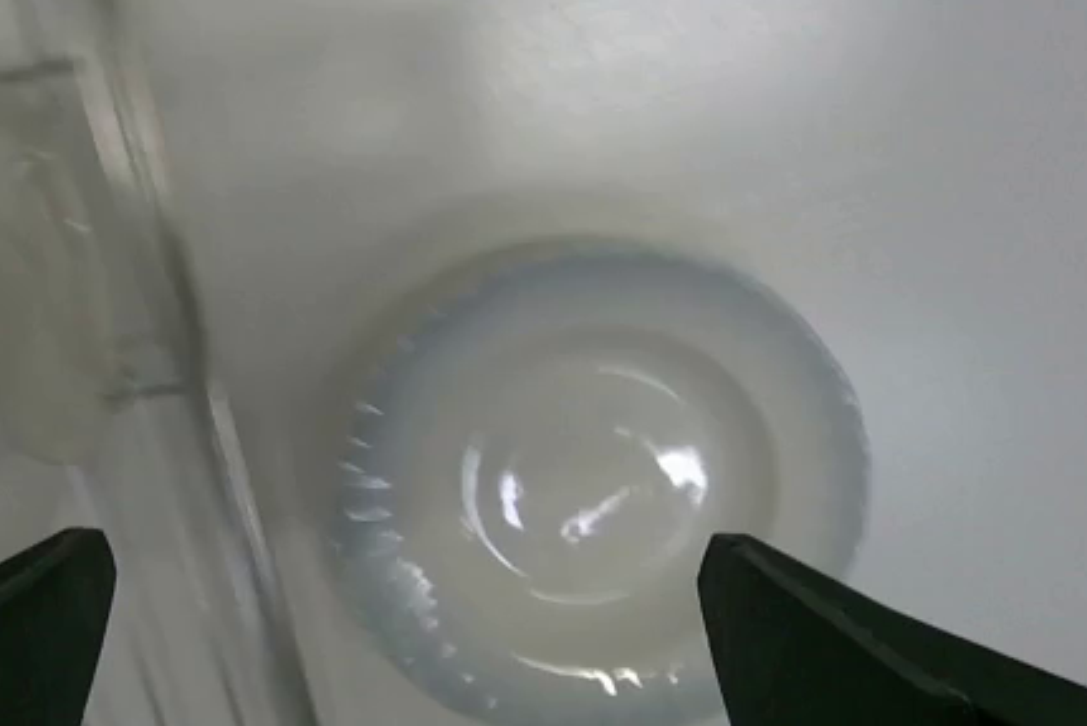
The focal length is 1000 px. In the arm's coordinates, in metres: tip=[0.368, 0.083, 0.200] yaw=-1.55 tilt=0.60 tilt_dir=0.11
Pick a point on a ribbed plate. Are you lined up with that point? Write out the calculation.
Ribbed plate: at (600, 481)
Going straight down, the gripper lands at: (438, 313)
Gap right in the image ≈ 0.061 m
Gap up in the image ≈ -0.064 m
Image right, in the arm's axes = (cos(yaw), sin(yaw)) = (cos(-1.55), sin(-1.55)) = (0.021, -1.000)
Image up, in the arm's axes = (-sin(yaw), cos(yaw)) = (1.000, 0.021)
Move = gap right × image right + gap up × image up = 0.061 × (0.021, -1.000) + (-0.064) × (1.000, 0.021) = (-0.063, -0.062) m
Target = tip + move = (0.368, 0.083) + (-0.063, -0.062) = (0.305, 0.021) m
Length of the move = √((-0.063)² + (-0.062)²) = 0.088 m
Lined up (within 0.02 m)? 0.088 ≥ 0.02, so no
